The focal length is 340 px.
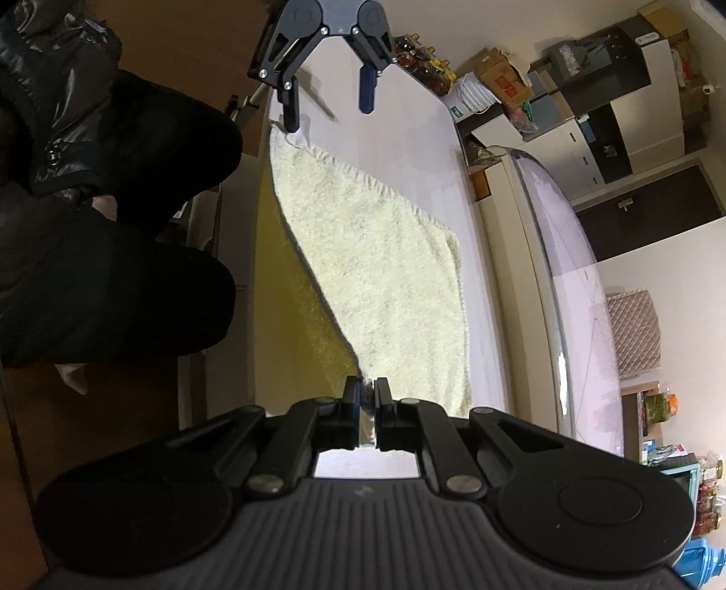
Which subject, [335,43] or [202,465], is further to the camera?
[335,43]

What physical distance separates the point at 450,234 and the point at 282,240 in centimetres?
25.6

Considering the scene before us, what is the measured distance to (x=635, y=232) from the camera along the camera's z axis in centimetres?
247.5

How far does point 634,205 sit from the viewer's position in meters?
2.52

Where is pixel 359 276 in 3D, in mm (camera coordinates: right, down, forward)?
(-7, -27, 289)

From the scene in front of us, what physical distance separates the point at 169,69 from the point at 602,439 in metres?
1.67

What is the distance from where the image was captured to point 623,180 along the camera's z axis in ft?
8.30

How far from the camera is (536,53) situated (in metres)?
1.73

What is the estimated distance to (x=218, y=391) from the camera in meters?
0.50

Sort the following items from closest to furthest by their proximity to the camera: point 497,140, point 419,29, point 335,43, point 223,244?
point 335,43 < point 223,244 < point 419,29 < point 497,140

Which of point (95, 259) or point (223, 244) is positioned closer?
point (95, 259)

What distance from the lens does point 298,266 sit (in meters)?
0.25

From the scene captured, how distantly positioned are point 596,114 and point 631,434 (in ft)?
8.15

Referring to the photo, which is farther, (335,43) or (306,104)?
(335,43)

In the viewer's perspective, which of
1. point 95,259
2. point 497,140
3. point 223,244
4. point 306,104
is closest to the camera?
point 95,259

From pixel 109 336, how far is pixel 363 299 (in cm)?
26.6

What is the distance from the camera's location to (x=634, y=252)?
1425 millimetres

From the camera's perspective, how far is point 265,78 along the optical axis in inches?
8.34

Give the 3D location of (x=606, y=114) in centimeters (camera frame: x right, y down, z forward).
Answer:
(198.5, -161.5, 192.2)

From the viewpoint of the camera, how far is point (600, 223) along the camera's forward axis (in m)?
2.80

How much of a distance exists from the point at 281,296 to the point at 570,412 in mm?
393

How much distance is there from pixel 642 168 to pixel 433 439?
148.57 inches

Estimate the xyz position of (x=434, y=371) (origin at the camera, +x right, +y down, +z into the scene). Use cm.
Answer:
(6.7, 6.3, 32.9)
